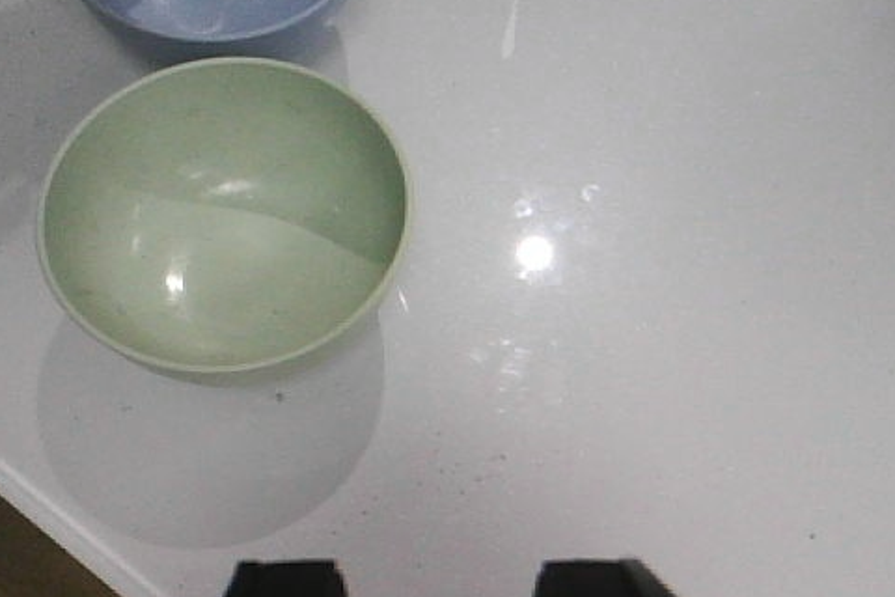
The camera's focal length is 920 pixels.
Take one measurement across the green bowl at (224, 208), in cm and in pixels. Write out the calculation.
Physical span: about 12.9 cm
Edge pixels: (40, 215), (407, 215)
Apparent span = 407 - 40 = 367 px
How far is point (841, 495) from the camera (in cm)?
35.3
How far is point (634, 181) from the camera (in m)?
0.410
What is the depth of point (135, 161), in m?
0.358
